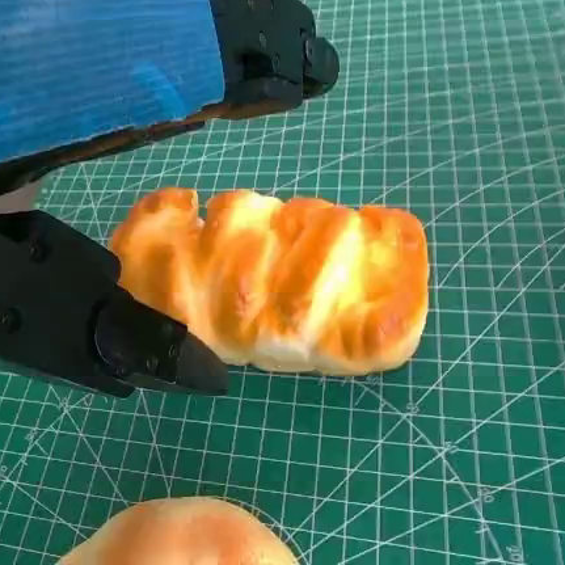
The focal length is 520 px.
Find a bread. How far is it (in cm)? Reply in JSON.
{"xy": [300, 283], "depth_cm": 15.1}
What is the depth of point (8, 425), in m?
0.20
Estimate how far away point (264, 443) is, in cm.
17.1
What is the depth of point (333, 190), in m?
0.22
